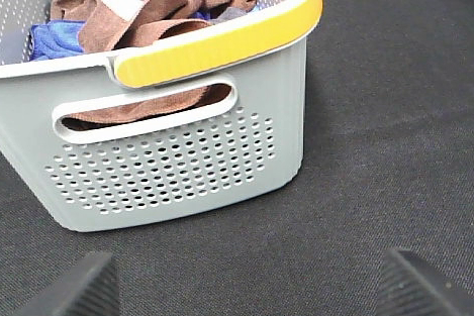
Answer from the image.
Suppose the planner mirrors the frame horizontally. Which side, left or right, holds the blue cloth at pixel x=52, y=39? right
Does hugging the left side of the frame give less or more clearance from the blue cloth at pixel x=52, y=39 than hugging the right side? less
